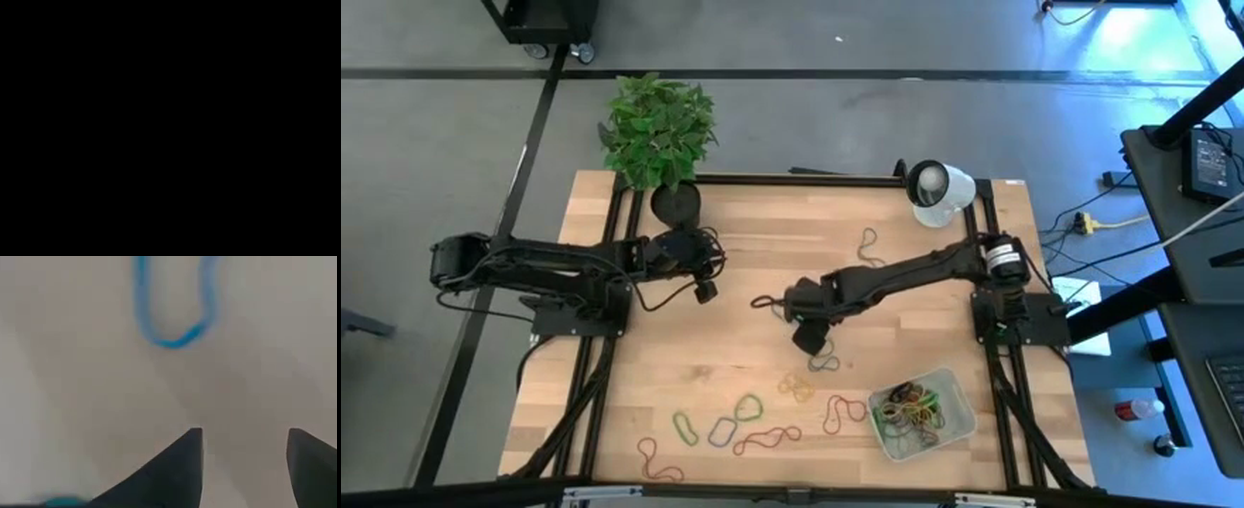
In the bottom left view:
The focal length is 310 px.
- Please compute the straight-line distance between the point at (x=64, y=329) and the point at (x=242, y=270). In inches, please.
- 3.2 inches
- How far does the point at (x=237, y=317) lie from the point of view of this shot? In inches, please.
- 5.2 inches
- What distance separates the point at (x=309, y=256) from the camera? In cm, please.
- 12.7 centimetres
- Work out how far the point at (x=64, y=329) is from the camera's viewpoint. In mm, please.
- 144 millimetres
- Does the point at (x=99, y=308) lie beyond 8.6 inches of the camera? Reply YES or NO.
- NO
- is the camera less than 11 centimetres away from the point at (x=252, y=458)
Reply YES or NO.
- NO
